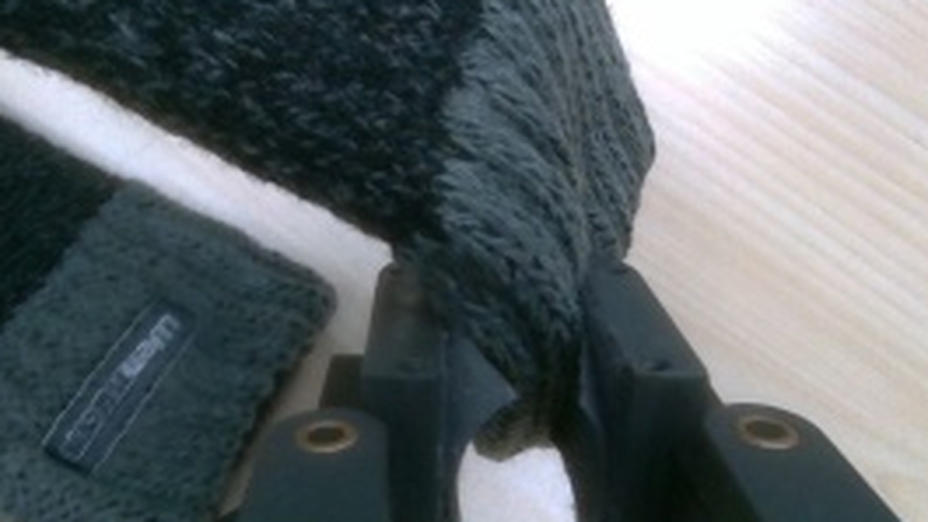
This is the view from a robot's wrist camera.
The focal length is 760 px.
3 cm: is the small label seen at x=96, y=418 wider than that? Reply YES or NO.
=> NO
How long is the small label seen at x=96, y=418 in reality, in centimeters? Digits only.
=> 3.9
